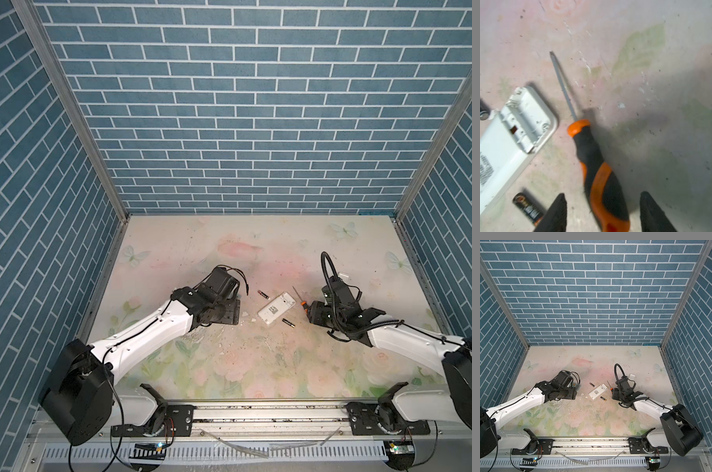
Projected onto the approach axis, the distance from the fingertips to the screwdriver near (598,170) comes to two centimetres.
